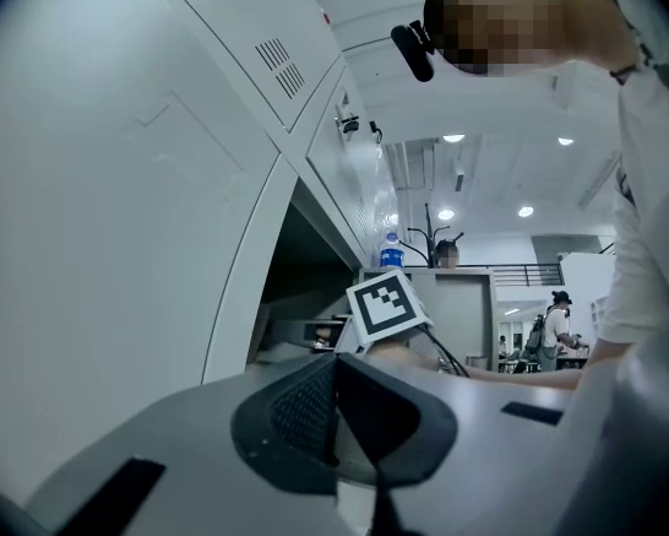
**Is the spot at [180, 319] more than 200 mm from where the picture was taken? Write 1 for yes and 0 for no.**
0

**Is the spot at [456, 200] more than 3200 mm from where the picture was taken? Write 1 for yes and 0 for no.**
1

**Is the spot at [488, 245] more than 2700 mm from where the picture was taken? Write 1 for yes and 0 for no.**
1

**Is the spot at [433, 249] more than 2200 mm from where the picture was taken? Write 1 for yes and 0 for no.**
0

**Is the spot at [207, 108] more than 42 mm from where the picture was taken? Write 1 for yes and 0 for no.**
1

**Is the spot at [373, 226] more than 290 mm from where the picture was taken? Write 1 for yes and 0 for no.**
1

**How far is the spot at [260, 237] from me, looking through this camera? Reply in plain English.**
The camera's distance to the spot at [260, 237] comes out to 125 mm.

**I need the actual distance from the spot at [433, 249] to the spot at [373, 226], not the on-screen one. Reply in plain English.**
The distance of the spot at [433, 249] from the spot at [373, 226] is about 745 mm.

